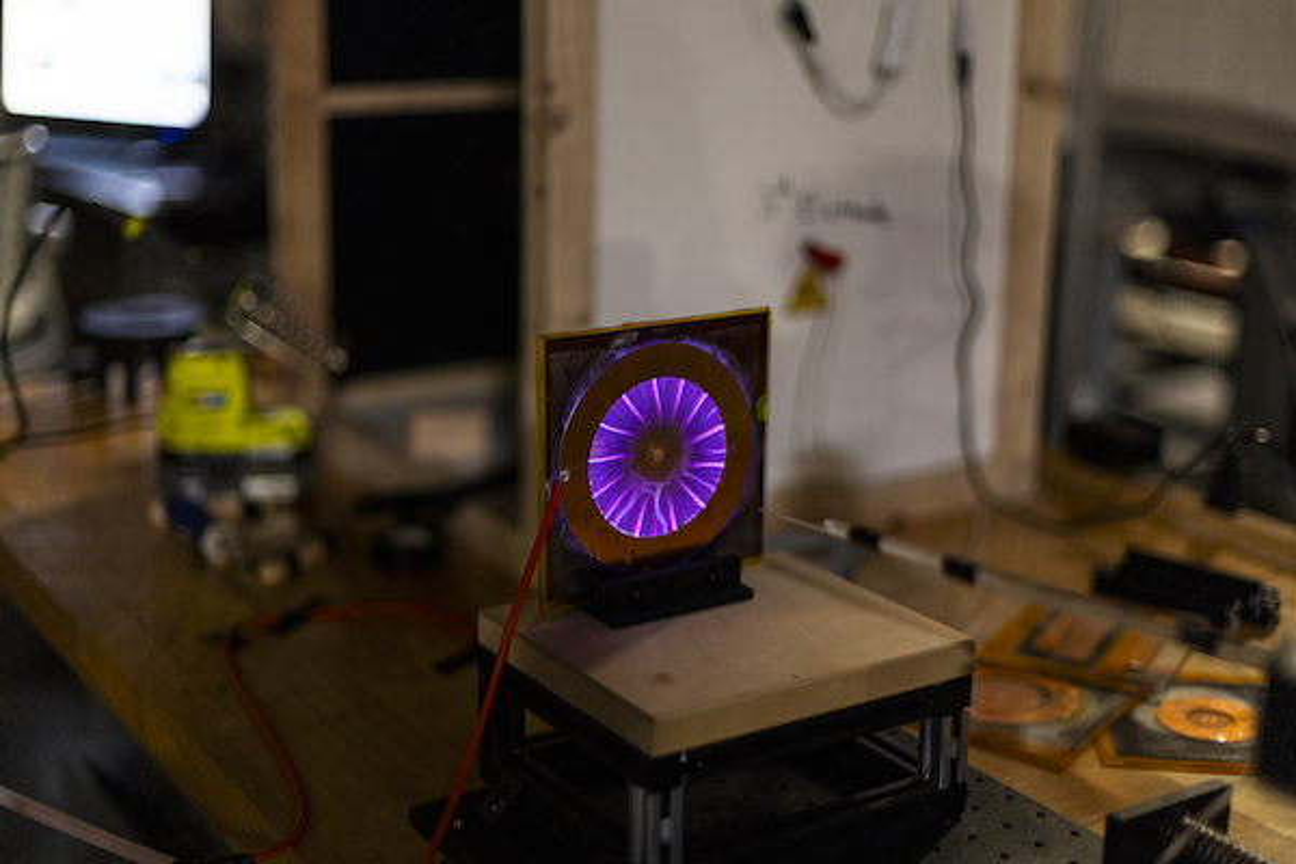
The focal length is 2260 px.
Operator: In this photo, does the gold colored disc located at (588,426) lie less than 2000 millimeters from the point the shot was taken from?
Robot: yes
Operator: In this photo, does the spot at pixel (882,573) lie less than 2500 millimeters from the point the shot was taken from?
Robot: yes
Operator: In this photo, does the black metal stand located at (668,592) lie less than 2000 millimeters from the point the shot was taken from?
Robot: yes
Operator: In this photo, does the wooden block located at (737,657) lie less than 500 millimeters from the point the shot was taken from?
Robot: no
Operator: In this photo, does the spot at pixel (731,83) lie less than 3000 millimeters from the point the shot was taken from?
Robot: yes
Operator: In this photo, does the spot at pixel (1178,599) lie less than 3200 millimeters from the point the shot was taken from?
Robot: yes
